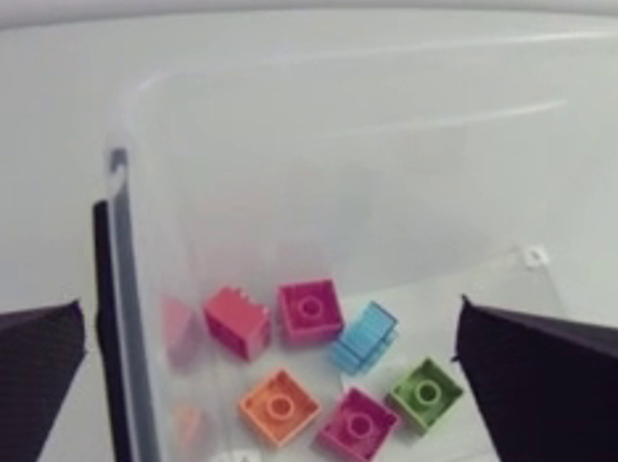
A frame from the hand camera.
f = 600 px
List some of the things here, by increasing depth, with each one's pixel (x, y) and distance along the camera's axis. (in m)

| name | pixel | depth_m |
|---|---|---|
| red toy block | [278, 407] | 0.302 |
| green toy block | [423, 397] | 0.309 |
| pink toy block | [239, 323] | 0.313 |
| blue toy block | [365, 341] | 0.314 |
| pink toy block | [312, 315] | 0.336 |

